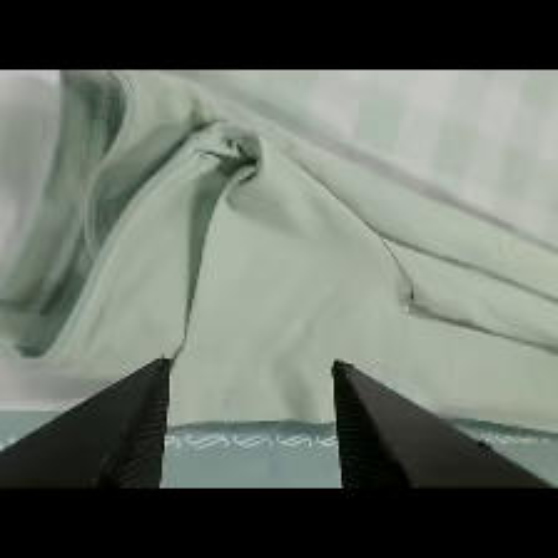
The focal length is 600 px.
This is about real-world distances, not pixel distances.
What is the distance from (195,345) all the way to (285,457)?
4.52 inches

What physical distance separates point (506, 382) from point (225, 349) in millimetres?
291

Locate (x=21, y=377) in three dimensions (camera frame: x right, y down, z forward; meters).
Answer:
(-0.128, 0.047, 0.320)

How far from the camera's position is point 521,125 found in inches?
18.92

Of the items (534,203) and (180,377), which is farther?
(534,203)

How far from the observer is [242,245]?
373 millimetres

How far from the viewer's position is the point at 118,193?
1.074 feet

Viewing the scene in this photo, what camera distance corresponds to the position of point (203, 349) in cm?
37.4

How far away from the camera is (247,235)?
37.4cm

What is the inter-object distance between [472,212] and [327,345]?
163 mm

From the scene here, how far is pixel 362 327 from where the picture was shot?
0.436 meters

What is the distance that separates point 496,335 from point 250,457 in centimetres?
25.0

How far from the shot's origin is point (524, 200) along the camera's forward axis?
50.0 centimetres

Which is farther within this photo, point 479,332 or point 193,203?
point 479,332

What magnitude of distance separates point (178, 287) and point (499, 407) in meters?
0.336

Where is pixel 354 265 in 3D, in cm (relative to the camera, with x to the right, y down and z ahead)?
(6.7, -1.7, 42.1)

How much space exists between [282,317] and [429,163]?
6.34 inches

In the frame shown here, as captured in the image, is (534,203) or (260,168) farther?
(534,203)

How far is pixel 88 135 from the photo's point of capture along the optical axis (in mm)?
313

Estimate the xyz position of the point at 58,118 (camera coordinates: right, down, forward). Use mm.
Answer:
(-102, -87, 304)

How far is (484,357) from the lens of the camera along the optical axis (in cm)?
51.2
